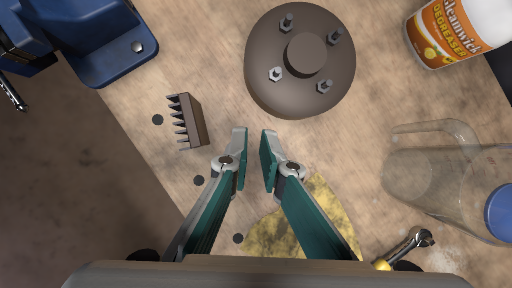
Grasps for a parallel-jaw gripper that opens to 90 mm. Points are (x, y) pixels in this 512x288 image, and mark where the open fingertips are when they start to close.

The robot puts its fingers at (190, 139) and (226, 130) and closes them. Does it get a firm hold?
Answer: No

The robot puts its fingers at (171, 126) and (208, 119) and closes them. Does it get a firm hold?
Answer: Yes

